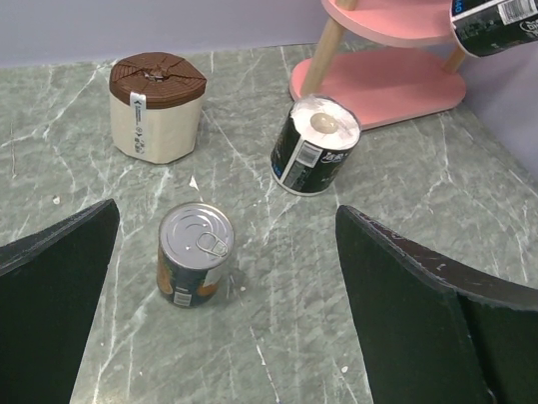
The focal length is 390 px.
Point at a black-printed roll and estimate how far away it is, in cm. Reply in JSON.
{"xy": [506, 9], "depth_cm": 47.1}
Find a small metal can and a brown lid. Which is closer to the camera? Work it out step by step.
Small metal can: pixel (196, 231), depth ≈ 38.2 cm
Brown lid: pixel (163, 76), depth ≈ 50.1 cm
Compare the depths: 38.2 < 50.1
Closer to the camera: small metal can
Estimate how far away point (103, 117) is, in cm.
59.1
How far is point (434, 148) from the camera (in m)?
0.692
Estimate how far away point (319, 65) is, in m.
0.608
